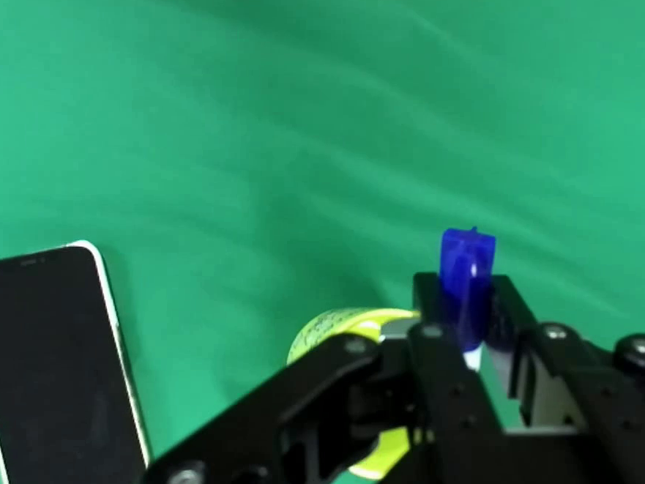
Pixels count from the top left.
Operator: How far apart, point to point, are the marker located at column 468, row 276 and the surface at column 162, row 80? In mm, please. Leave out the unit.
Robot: 277
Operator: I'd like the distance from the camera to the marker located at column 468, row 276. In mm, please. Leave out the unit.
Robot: 153
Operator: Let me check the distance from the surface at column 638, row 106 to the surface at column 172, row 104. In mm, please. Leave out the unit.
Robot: 371
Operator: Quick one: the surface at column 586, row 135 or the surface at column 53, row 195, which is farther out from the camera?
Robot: surface at column 586, row 135
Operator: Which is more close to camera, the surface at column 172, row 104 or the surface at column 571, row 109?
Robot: surface at column 172, row 104
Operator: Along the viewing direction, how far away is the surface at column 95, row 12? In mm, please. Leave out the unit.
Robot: 355
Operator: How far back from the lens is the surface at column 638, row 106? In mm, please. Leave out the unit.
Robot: 434
